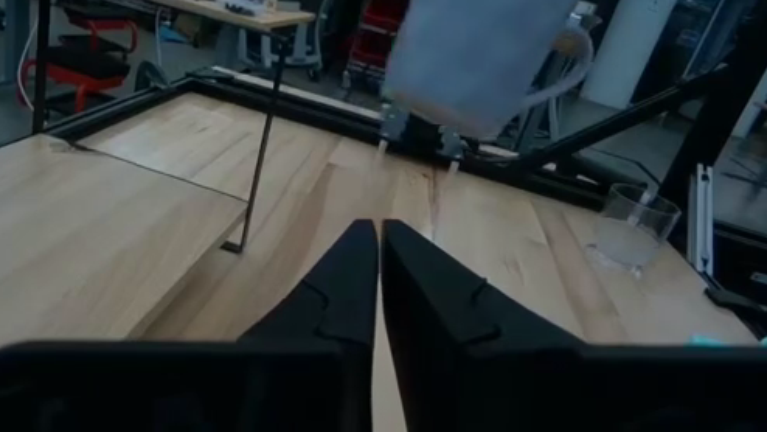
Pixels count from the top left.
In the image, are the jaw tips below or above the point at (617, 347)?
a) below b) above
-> b
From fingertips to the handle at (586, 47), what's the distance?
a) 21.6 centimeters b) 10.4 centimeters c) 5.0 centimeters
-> a
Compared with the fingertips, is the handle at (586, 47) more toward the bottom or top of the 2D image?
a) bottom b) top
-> b
